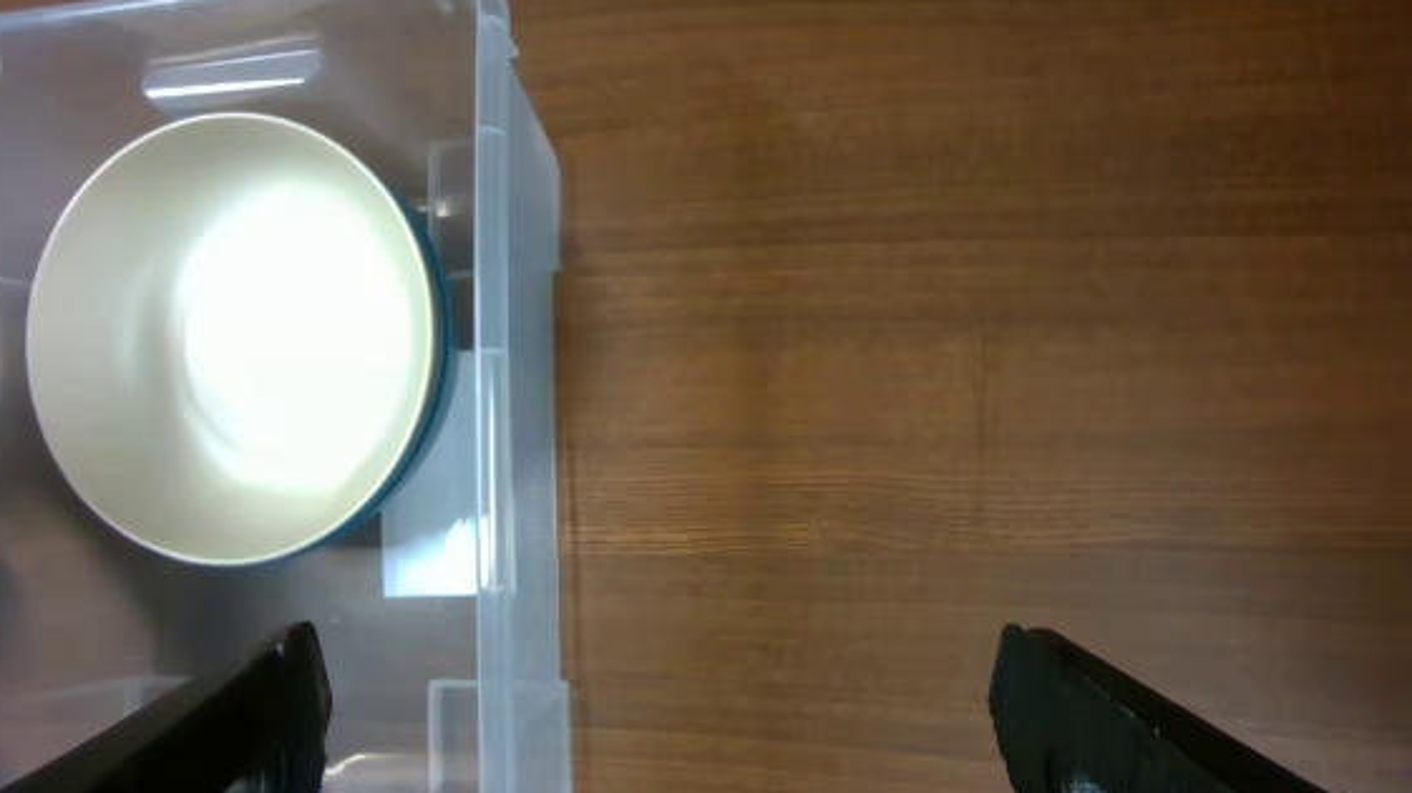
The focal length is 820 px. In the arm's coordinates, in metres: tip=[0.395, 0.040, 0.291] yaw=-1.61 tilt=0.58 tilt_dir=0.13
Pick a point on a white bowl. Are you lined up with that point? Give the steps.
White bowl: at (237, 320)
Where the gripper would land: (754, 525)
Gap right in the image: about -0.252 m
Gap up in the image: about 0.099 m
Image right, in the arm's axes = (cos(yaw), sin(yaw)) = (cos(-1.61), sin(-1.61)) = (-0.039, -0.999)
Image up, in the arm's axes = (-sin(yaw), cos(yaw)) = (0.999, -0.039)
Move = gap right * image right + gap up * image up = -0.252 * (-0.039, -0.999) + 0.099 * (0.999, -0.039) = (0.109, 0.248) m
New position = tip + move = (0.395, 0.040) + (0.109, 0.248) = (0.504, 0.288) m
Distance to move = sqrt(0.109^2 + 0.248^2) = 0.271 m
Lined up (within 0.02 m)? 0.271 >= 0.02, so no
